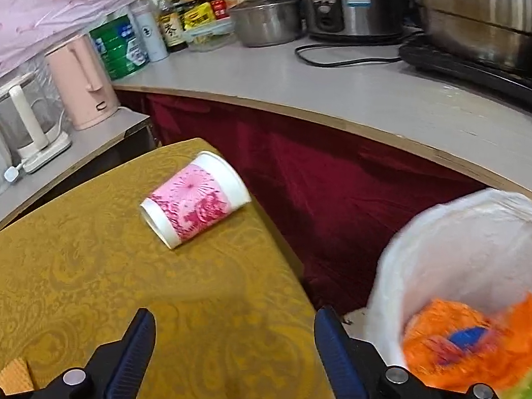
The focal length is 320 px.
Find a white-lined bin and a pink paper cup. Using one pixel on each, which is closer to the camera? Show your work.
White-lined bin: pixel (502, 244), depth ≈ 22.9 cm
Pink paper cup: pixel (194, 207), depth ≈ 27.4 cm
Depths: 22.9 < 27.4
Closer to the camera: white-lined bin
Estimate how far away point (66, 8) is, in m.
0.667
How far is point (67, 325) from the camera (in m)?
0.261
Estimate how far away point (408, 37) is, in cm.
54.7
